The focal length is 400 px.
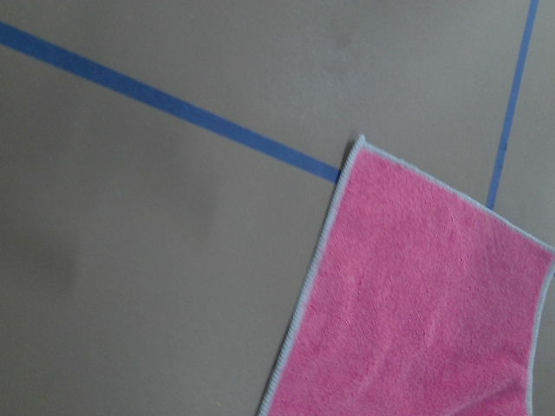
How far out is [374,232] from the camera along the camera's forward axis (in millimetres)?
278

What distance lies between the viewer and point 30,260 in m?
0.193

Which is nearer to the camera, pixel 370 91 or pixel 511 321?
pixel 370 91

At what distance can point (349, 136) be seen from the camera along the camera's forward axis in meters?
0.273

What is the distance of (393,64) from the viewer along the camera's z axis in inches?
11.35

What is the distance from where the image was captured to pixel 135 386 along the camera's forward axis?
21.6 cm

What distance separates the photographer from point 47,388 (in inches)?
7.77

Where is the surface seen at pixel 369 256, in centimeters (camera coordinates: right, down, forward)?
(6.4, 3.3, 28.0)

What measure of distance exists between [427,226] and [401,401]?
0.426 feet

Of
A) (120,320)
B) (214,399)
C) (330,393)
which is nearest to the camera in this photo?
(120,320)

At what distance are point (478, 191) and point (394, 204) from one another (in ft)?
0.309

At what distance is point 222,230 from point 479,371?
252 millimetres

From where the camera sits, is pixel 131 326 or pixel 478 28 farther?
pixel 478 28

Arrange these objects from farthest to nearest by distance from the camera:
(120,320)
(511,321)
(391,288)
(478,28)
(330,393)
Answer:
(511,321), (478,28), (391,288), (330,393), (120,320)

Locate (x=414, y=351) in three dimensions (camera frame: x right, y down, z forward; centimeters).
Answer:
(10.2, 10.5, 29.8)

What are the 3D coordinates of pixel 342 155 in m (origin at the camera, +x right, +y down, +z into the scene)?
(0.044, -0.037, 0.271)

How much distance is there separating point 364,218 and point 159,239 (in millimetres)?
136

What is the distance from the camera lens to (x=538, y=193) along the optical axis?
0.367m

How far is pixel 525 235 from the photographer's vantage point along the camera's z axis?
359 millimetres

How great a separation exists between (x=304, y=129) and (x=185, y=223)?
0.316 ft

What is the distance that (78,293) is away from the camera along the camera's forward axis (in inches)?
7.96

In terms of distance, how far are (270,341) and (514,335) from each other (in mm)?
238

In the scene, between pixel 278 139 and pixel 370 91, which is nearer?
pixel 278 139
